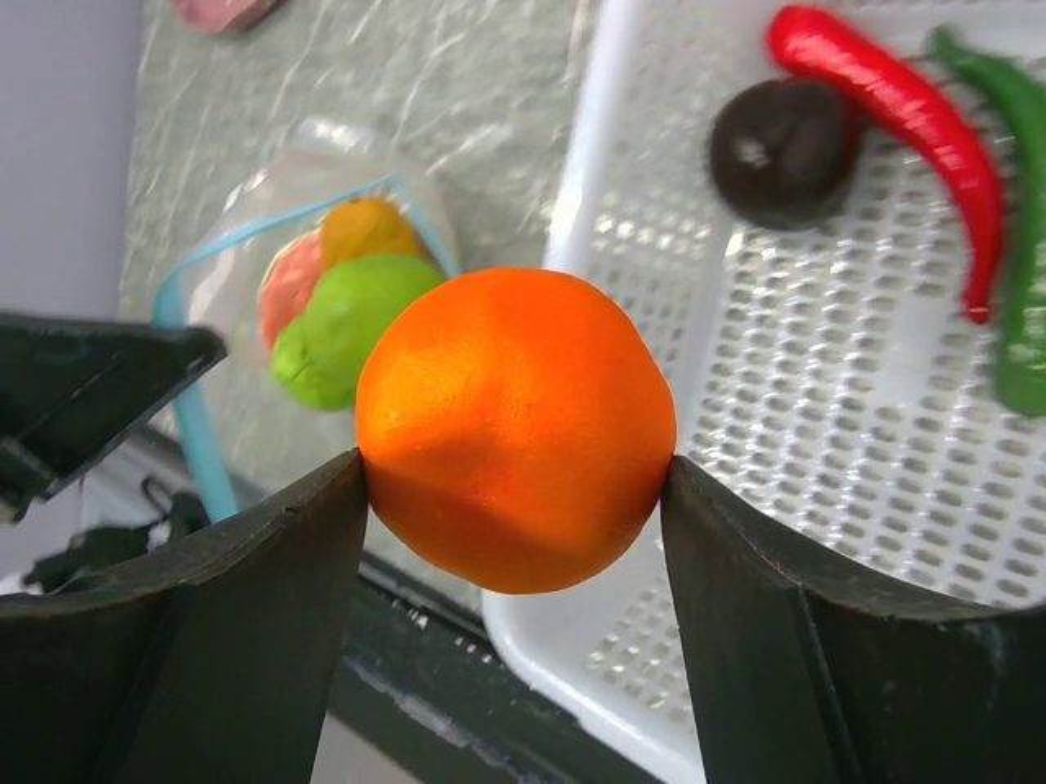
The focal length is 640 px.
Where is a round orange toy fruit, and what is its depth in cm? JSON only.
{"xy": [515, 410], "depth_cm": 12.6}
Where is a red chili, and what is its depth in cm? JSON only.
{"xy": [891, 106], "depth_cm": 25.5}
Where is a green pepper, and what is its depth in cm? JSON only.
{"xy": [1022, 214], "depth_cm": 24.3}
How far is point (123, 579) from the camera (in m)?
0.077
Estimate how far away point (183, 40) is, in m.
0.585
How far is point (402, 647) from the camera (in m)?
0.464
